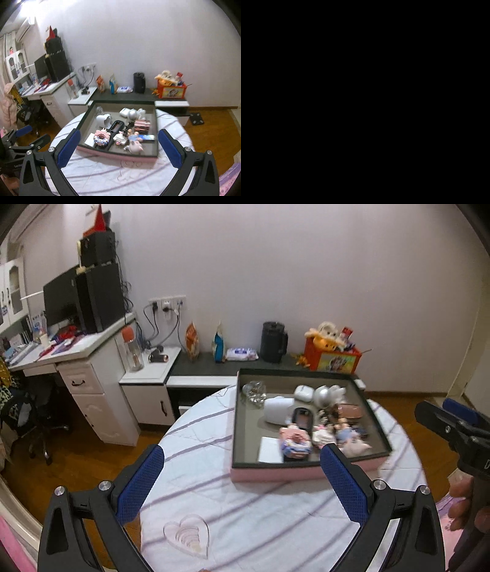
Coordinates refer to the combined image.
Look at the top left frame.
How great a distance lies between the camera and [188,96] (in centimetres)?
110.9

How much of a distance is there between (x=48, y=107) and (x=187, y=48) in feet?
6.241

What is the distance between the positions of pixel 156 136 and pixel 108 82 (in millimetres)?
1091

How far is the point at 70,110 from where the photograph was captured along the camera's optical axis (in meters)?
1.147

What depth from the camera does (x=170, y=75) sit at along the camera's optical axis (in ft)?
2.636

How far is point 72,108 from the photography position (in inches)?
44.54

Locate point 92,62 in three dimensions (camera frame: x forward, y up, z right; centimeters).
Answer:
(110.5, 53.3, -34.0)

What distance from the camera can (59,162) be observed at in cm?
5.5

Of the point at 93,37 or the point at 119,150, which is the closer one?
the point at 119,150

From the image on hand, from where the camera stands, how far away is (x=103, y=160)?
0.255 m

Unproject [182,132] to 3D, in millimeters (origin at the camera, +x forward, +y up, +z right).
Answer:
(279, -110, 239)

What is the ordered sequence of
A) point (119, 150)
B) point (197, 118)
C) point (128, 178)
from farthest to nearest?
point (197, 118), point (119, 150), point (128, 178)

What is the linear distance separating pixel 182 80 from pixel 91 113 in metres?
1.192

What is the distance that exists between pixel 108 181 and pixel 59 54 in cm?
131.4

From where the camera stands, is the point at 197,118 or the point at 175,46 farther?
the point at 197,118

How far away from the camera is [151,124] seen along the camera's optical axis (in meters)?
0.338

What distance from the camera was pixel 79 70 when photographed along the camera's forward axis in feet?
3.901
